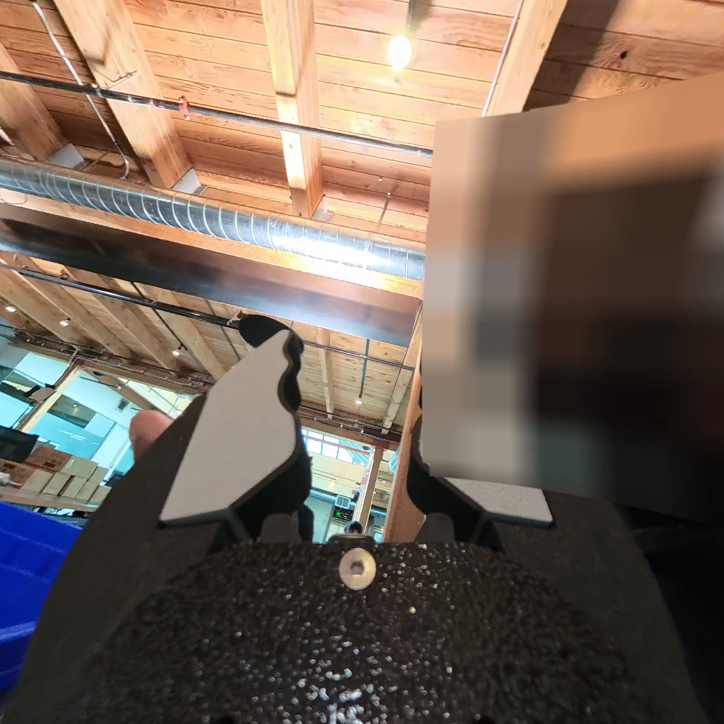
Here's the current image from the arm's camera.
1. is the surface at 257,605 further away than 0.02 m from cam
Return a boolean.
true
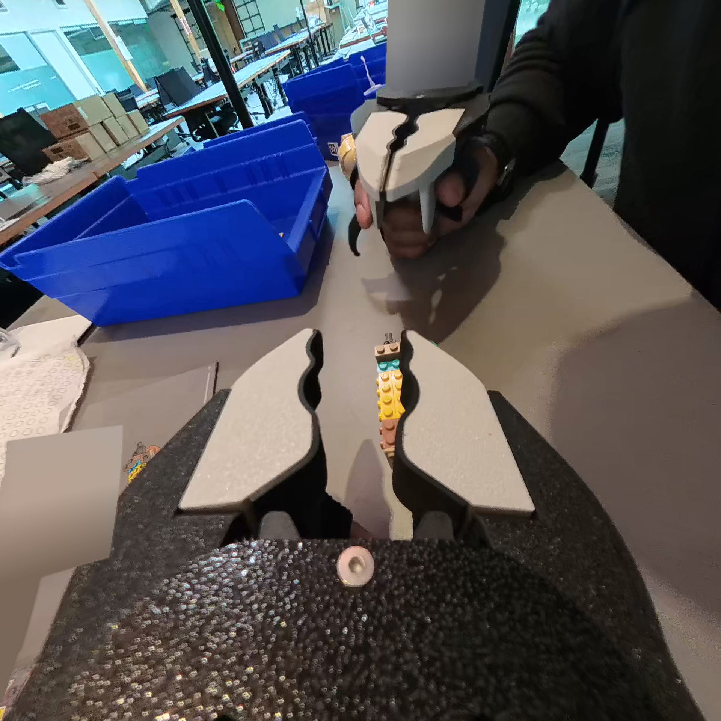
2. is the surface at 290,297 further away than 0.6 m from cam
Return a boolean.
false
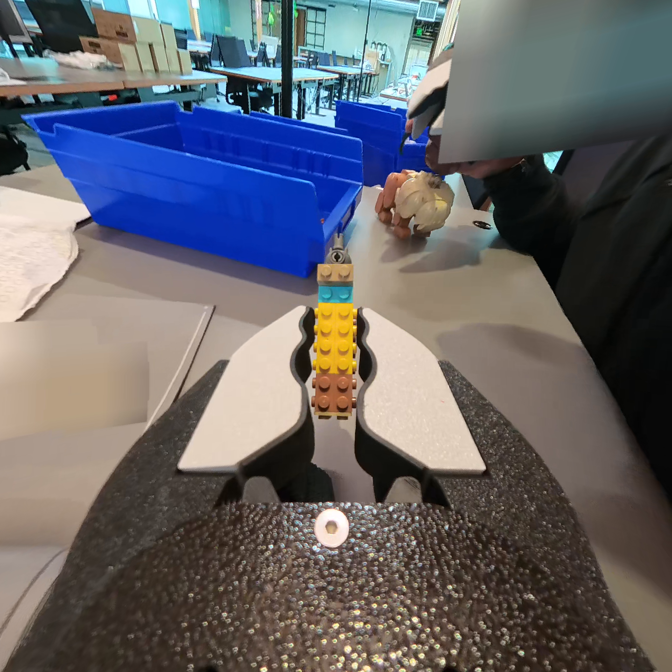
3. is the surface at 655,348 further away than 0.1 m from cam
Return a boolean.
true
